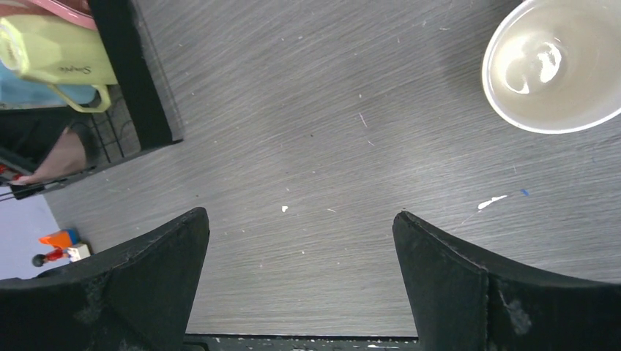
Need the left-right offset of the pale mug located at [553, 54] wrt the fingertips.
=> 20.1 cm right
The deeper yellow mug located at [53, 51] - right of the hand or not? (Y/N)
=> N
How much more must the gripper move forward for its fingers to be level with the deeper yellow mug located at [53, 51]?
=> 25.2 cm
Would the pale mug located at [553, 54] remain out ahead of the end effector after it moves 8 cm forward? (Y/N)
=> Y
